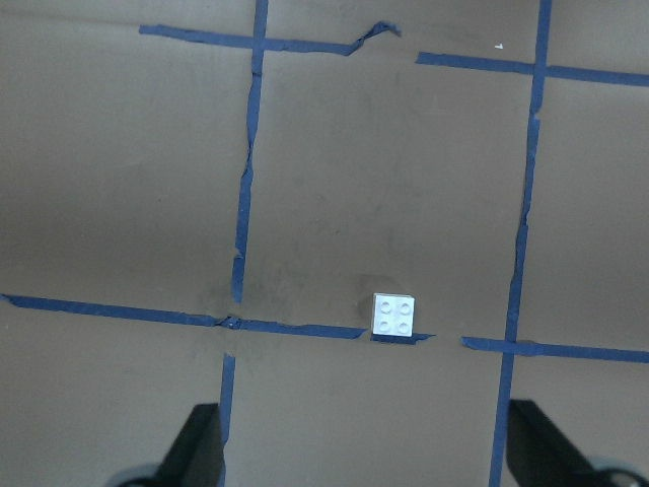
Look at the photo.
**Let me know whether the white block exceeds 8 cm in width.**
no

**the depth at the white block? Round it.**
39 cm

